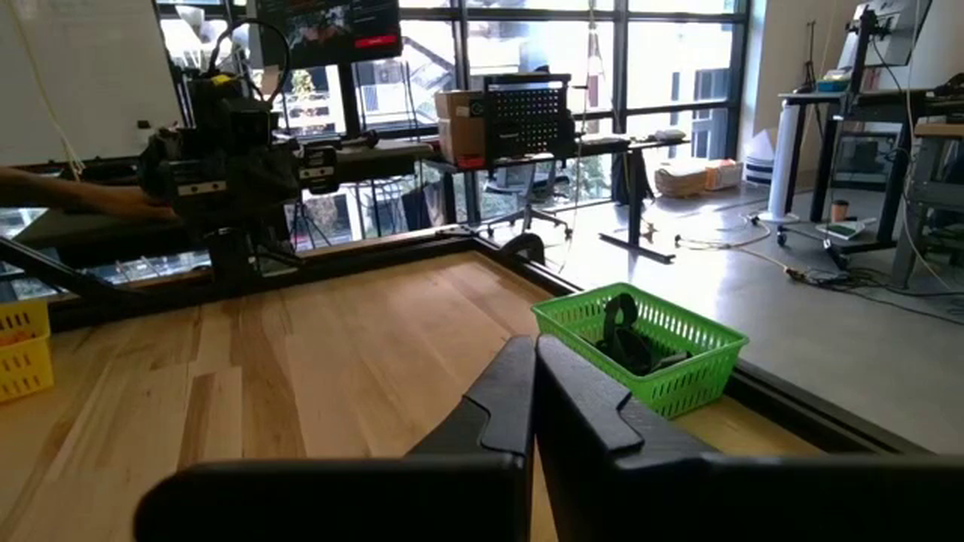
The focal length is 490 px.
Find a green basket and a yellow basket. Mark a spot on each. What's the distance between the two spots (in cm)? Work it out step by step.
Green basket: at (674, 390), depth ≈ 35.1 cm
Yellow basket: at (24, 356), depth ≈ 44.8 cm
Gap in the image plane ≈ 56.3 cm
Depth gap = 44.8 − 35.1 = 9.7 cm
Total distance = √(gap in the image plane² + depth gap²) = √(56.3² + 9.7²) = 57.1 cm
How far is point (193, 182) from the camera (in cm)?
48.4
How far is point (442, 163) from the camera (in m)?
2.608
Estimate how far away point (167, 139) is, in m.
0.587
